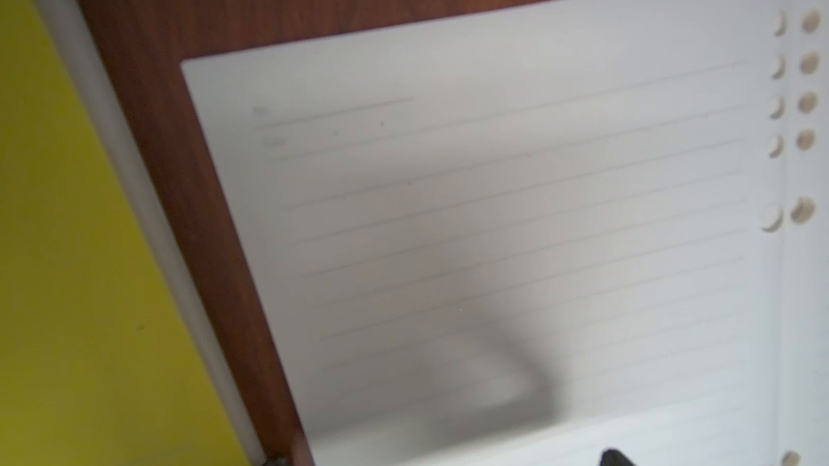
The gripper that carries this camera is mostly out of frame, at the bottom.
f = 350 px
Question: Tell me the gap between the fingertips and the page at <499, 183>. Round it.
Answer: I'd put it at 7 centimetres.

